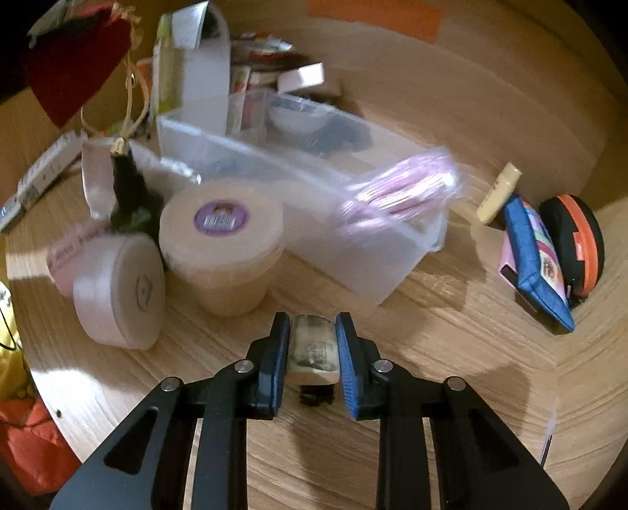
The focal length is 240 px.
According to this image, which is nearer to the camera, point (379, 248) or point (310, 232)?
point (379, 248)

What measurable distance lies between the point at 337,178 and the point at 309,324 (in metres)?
0.213

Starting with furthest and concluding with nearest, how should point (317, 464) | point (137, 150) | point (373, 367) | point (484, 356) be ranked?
point (484, 356)
point (137, 150)
point (317, 464)
point (373, 367)

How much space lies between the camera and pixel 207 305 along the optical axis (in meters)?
0.135

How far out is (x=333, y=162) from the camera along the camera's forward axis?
0.959 feet

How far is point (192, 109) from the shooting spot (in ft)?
0.632

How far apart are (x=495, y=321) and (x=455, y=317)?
2.24 inches

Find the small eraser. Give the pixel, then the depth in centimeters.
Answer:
(314, 347), 10.4 centimeters

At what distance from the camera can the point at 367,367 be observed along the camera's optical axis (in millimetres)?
79

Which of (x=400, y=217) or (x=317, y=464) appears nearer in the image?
(x=317, y=464)

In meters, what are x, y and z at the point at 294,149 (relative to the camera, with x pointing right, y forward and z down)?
(-0.021, 0.308, -0.153)

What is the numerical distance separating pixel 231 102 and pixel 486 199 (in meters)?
0.368

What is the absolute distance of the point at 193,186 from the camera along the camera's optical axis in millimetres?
127

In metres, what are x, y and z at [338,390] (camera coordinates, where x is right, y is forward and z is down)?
(0.017, 0.130, 0.077)

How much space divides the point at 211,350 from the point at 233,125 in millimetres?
259

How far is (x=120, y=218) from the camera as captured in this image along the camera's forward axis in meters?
0.116

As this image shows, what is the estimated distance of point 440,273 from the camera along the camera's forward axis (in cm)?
20.9

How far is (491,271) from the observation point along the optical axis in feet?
0.748
